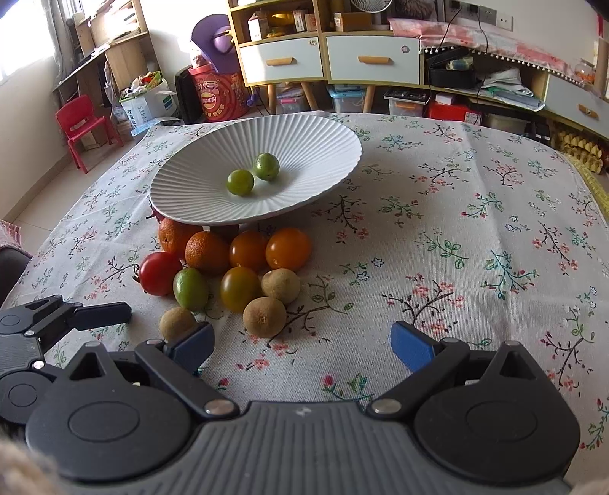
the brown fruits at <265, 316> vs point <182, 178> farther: Point <182, 178>
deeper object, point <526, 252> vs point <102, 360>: Point <526, 252>
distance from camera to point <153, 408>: 49 millimeters
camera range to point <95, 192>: 385 millimeters
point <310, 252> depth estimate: 203 millimeters
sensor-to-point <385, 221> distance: 229 millimeters
